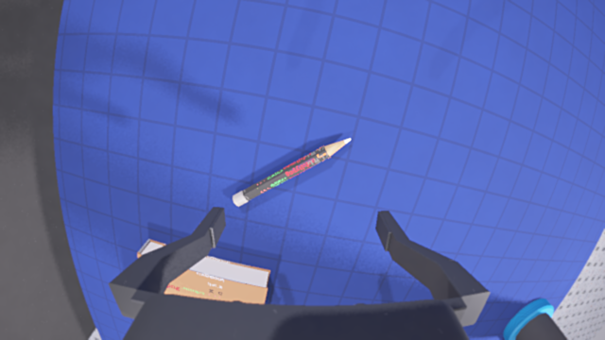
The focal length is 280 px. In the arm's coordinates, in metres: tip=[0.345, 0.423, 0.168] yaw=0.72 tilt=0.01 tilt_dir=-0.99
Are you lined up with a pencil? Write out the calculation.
Pencil: at (287, 173)
Going straight down, the gripper lands at: (302, 171)
Offset right in the picture: about -0.010 m
Offset up in the picture: about 0.002 m
Picture right, in the arm's axes = (cos(yaw), sin(yaw)) = (cos(0.72), sin(0.72)) = (0.752, 0.659)
Picture up, in the arm's axes = (-sin(yaw), cos(yaw)) = (-0.659, 0.752)
Move = offset right * picture right + offset up * picture up = -0.010 * (0.752, 0.659) + 0.002 * (-0.659, 0.752) = (-0.009, -0.005) m
Goal = tip + move = (0.345, 0.423) + (-0.009, -0.005) = (0.336, 0.418) m
Length of the move = sqrt((-0.009)^2 + (-0.005)^2) = 0.010 m
Lined up (within 0.02 m)? 0.010 < 0.02, so yes
